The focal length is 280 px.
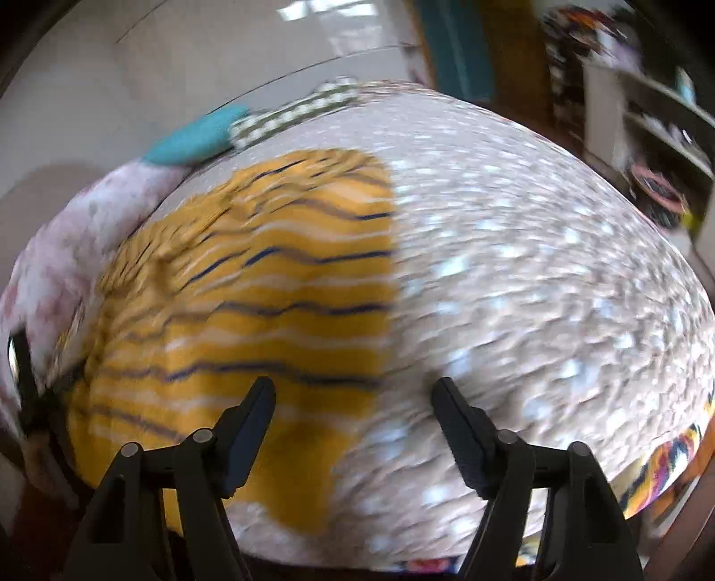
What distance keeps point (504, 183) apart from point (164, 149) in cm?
99.8

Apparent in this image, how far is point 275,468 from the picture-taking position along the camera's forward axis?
11.3 cm

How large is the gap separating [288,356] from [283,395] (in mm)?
22

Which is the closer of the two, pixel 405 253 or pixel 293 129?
pixel 405 253

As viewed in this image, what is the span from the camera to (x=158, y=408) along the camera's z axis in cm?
14.4

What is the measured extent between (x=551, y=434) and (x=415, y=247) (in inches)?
5.02

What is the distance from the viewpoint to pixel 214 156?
90.2 cm

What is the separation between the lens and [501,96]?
2.01 meters

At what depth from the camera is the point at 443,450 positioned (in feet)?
0.32

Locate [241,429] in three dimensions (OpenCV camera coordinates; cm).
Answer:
(-3.5, 3.9, 7.6)

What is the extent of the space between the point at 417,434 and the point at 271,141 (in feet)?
2.46

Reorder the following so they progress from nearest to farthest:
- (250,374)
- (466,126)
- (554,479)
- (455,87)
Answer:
(554,479)
(250,374)
(466,126)
(455,87)

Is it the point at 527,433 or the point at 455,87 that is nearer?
the point at 527,433

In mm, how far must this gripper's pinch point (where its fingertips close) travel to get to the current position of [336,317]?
38

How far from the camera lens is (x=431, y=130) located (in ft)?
0.99

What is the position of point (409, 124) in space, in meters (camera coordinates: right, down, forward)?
(0.089, -0.285, 0.350)

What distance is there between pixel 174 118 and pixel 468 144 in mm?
2525

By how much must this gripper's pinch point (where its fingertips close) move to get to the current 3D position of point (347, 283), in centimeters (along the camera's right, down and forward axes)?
(-0.4, -5.1, 3.2)

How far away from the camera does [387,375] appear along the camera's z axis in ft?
0.41

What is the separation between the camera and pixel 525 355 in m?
0.11

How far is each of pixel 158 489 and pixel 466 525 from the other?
0.359 ft

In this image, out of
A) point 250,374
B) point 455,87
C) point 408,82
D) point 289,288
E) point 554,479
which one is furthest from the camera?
point 455,87

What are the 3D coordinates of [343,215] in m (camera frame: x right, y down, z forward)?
(-0.006, -0.072, 0.206)

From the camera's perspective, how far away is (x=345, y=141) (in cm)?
36.9

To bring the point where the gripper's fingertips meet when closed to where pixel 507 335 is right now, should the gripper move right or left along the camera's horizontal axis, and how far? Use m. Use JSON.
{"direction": "right", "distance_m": 0.073}

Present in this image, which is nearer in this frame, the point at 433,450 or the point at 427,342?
the point at 433,450

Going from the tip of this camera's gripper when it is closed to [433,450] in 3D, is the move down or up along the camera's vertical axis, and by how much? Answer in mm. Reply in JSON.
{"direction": "down", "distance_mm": 22}
